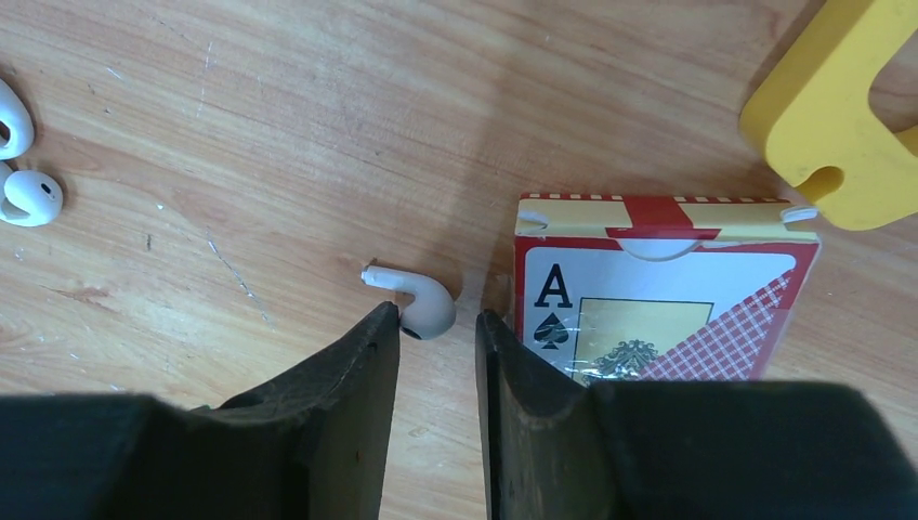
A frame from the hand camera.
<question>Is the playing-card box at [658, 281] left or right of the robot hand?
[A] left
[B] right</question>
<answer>B</answer>
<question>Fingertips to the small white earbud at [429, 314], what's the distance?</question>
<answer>0.002 metres.</answer>
